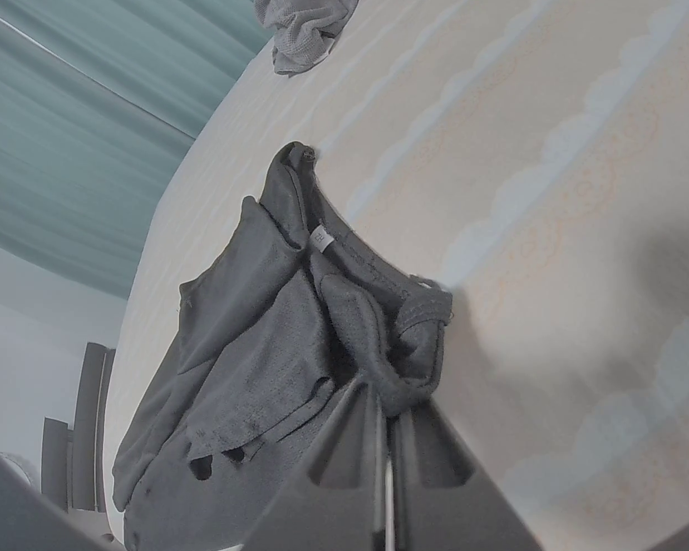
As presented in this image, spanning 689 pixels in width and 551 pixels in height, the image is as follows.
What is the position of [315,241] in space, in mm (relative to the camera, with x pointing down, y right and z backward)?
(-19, -17, -163)

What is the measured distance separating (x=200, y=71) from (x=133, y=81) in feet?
1.23

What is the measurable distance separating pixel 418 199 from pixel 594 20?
131 mm

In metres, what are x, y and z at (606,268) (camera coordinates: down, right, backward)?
(0.001, 0.076, -0.065)

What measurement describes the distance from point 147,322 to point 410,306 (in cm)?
57.7

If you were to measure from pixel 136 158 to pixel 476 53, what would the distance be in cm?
193.2

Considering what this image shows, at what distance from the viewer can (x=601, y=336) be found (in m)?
0.06

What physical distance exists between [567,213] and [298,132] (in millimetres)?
249

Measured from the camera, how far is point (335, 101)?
0.23 m

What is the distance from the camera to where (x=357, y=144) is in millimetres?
178

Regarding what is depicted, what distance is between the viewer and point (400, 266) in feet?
0.40

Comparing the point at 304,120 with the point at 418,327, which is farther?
the point at 304,120

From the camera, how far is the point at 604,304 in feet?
0.21

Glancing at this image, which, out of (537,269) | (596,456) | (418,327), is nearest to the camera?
(596,456)

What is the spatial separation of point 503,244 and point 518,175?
0.093 feet

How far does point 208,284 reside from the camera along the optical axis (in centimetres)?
25.2

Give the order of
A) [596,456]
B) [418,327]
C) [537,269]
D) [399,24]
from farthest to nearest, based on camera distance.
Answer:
[399,24]
[418,327]
[537,269]
[596,456]

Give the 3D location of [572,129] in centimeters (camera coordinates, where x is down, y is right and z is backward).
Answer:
(-5.2, 8.5, -7.8)

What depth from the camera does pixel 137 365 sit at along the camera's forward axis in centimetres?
48.3

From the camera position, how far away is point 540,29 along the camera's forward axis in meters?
0.09

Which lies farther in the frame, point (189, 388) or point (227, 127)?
point (227, 127)

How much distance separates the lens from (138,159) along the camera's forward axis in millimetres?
1442

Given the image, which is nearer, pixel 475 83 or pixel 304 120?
pixel 475 83
